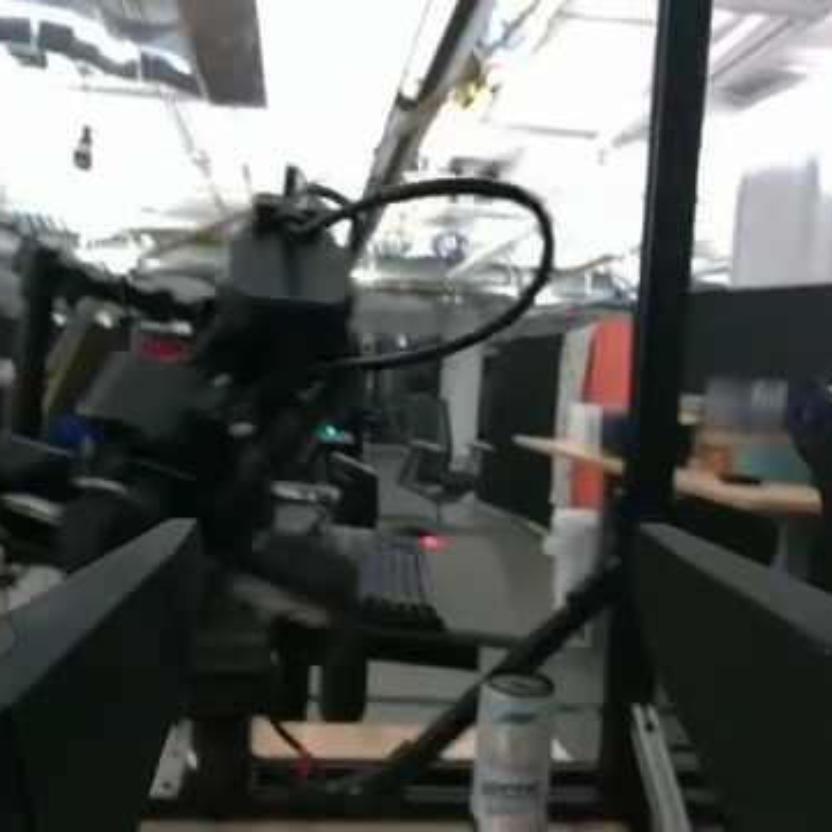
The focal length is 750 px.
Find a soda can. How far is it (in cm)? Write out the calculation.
Position in the image: (516, 694)
Endpoints: (477, 751), (551, 756)
Size in the image = √((551 − 477)² + (756 − 751)²) = 74 px
Real size ≈ 5.5 cm
Depth = focal length × real size / size in the image = 750 × 5.5 / 74 = 55.7 cm
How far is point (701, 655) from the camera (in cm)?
8.8
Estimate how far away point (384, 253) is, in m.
5.206
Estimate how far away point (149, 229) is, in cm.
483.7
